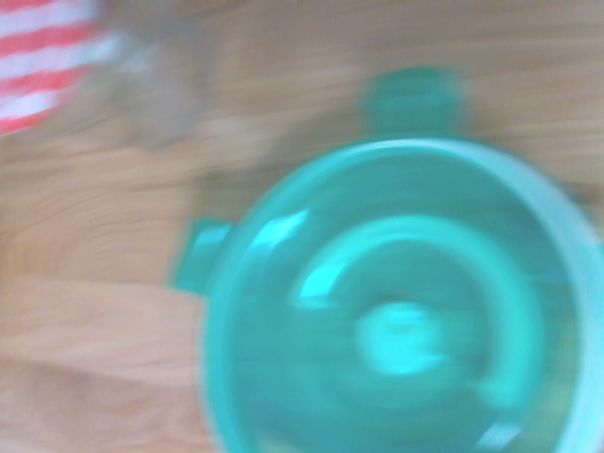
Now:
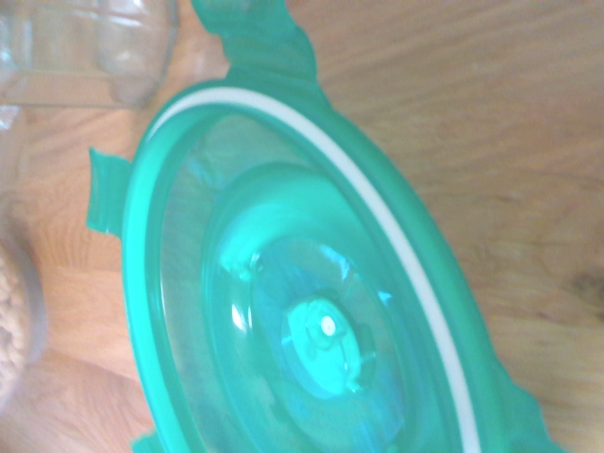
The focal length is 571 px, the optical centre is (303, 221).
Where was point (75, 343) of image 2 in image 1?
[26, 346]
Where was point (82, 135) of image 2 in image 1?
[78, 164]
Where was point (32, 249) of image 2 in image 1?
out of view
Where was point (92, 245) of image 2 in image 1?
[70, 258]
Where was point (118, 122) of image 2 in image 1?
[124, 158]
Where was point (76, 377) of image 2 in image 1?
[21, 378]
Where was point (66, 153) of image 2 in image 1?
[53, 176]
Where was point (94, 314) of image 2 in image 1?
[59, 319]
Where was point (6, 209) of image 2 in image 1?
out of view
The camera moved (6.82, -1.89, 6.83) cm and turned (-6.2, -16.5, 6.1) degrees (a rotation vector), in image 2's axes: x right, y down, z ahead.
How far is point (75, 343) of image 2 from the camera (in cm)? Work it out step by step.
In image 1: (26, 346)
Lens distortion: small
Corrected for the turn = (26, 346) rotated by (6.2, 16.5, -6.1) degrees = (221, 292)
Disparity in x = 221 - 75 = 146 px
Pixels from centre = 221 - 303 = -82 px
Depth = (focal length * move right - pixels from centre * move ahead) / disparity = (571 * 6.82 - (-82) * 6.83) / 146 = (3894.22 - (-560.06)) / 146 = 4454.28 / 146 = 30.5 cm
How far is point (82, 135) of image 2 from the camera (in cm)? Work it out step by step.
In image 1: (78, 164)
Lens distortion: small
Corrected for the turn = (78, 164) rotated by (6.2, 16.5, -6.1) degrees = (243, 121)
Disparity in x = 243 - 82 = 161 px
Pixels from centre = 243 - 303 = -60 px
Depth = (focal length * move right - pixels from centre * move ahead) / disparity = (571 * 6.82 - (-60) * 6.83) / 161 = (3894.22 - (-409.8)) / 161 = 4304.02 / 161 = 26.7 cm
